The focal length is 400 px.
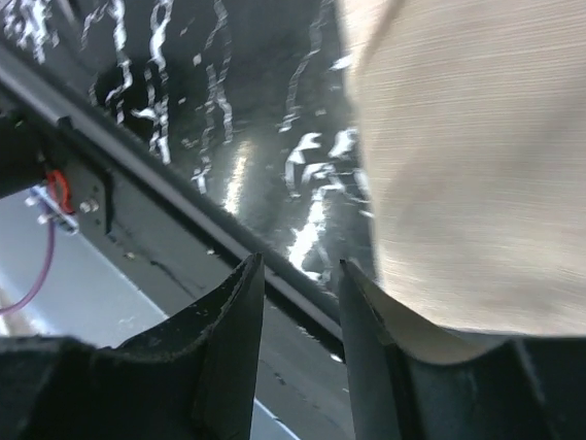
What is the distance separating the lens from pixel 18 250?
57.9 cm

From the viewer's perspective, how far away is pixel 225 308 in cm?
9.6

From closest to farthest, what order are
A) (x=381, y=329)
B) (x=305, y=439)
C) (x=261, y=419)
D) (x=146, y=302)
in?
(x=381, y=329), (x=305, y=439), (x=261, y=419), (x=146, y=302)

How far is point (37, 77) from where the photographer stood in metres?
0.324

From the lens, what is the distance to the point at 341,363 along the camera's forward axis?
258 millimetres

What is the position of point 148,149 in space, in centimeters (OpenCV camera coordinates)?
(-9.9, -4.8, 27.7)

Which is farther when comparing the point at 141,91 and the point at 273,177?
the point at 141,91

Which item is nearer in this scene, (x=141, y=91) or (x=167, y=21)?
(x=167, y=21)

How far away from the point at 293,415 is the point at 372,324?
0.882 feet

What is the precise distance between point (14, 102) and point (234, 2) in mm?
270

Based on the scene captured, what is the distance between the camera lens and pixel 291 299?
0.263m

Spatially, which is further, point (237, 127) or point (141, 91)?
point (141, 91)

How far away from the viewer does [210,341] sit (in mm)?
76

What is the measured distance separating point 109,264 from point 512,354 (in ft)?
1.364

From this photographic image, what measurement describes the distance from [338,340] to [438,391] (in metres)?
0.214

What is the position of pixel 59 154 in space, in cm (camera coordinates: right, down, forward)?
(-19.4, -5.5, 33.6)

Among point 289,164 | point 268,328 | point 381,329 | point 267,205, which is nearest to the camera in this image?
point 381,329

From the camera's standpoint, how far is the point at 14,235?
1.805 ft

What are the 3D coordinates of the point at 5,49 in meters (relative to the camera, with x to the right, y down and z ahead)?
(-0.237, -0.140, 0.332)

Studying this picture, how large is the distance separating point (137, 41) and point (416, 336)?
231 mm

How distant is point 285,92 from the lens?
189 mm

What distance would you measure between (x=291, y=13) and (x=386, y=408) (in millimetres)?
157

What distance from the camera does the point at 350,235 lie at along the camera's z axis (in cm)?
20.6
